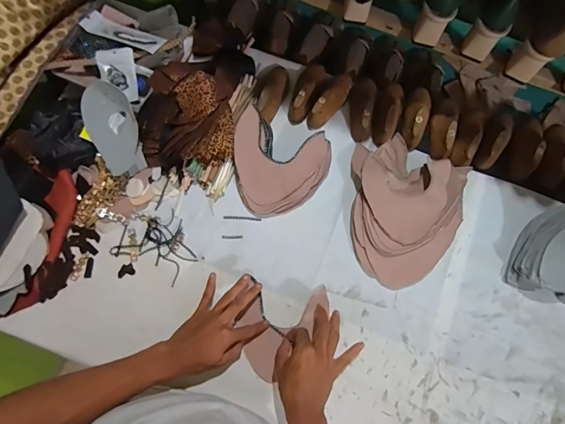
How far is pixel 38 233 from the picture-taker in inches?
24.77

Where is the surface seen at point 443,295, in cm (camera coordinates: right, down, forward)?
(28.9, 14.9, 62.7)

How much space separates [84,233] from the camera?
65.0 centimetres

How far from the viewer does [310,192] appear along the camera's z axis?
67.1 centimetres

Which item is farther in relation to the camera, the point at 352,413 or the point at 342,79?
the point at 342,79

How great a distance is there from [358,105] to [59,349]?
70.4cm

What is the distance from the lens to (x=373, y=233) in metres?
0.63

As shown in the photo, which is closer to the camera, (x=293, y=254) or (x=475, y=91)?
(x=293, y=254)

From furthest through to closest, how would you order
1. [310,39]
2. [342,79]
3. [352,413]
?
[310,39] → [342,79] → [352,413]

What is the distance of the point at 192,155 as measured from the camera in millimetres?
629

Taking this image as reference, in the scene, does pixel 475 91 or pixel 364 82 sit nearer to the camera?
pixel 364 82

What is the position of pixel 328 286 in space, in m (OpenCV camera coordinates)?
(0.083, 0.134, 0.633)

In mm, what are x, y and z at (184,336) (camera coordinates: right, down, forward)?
(-149, 189, 530)

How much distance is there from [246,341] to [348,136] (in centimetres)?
43.9

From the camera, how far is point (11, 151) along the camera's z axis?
646mm

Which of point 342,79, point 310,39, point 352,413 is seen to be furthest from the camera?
point 310,39

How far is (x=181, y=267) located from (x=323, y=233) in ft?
0.88

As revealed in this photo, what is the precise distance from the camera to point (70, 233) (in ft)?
2.12

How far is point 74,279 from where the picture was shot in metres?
0.62

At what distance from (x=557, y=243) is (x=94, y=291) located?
799 millimetres

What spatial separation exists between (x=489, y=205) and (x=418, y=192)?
0.568ft

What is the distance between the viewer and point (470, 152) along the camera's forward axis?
0.65 meters

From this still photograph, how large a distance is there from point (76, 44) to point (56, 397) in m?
0.63
